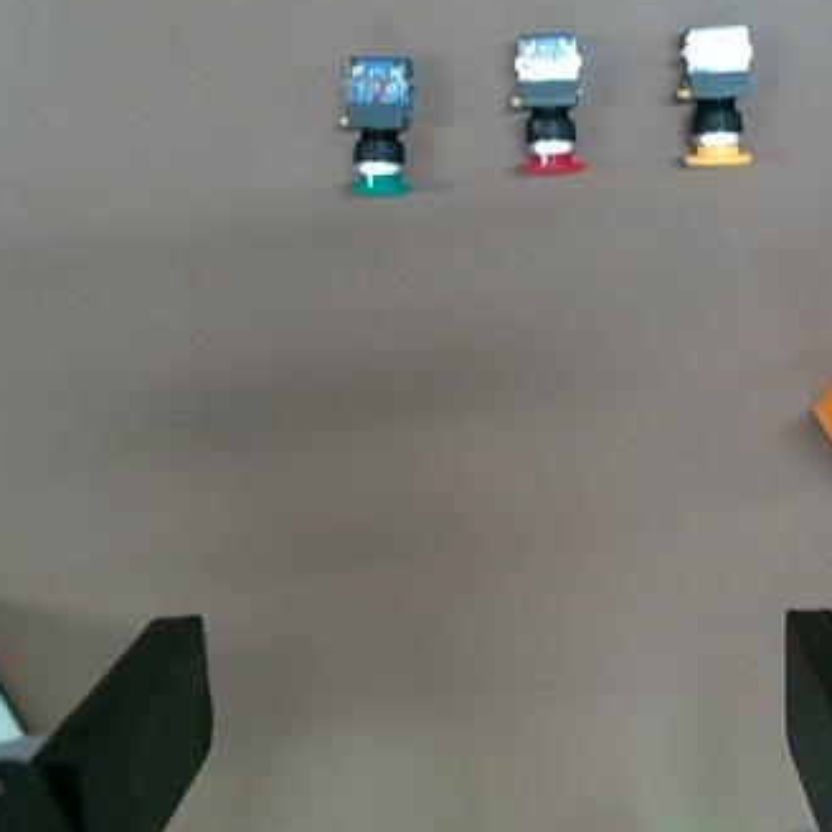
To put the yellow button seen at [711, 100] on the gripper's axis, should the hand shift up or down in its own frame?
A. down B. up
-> B
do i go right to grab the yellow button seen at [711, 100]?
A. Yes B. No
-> A
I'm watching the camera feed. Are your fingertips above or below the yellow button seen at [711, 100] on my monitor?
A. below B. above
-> A
